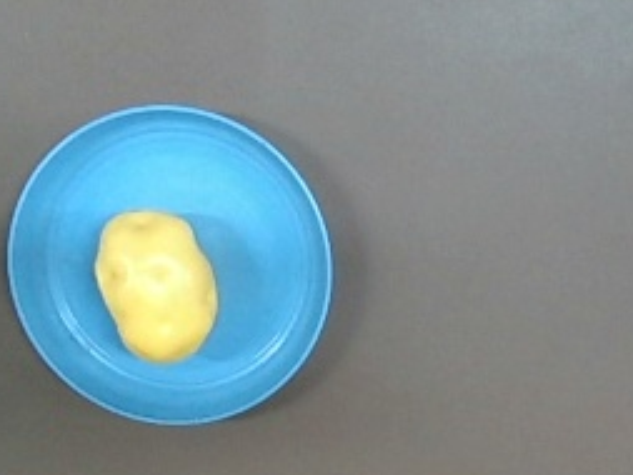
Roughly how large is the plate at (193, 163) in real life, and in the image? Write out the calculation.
Real span ≈ 19.7 cm
Edge pixels: (8, 265), (331, 265)
Span in pixels = 331 − 8 = 323 px
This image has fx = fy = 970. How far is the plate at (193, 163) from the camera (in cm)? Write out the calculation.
Depth = focal length × real span / span in pixels = 970 × 19.7 / 323 = 59.2 cm
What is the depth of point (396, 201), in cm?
60.6
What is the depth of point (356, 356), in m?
0.626
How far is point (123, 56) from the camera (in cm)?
58.5
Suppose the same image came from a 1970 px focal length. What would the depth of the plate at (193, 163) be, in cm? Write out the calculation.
Depth = focal length × real span / span in pixels = 1970 × 19.7 / 323 = 120.2 cm
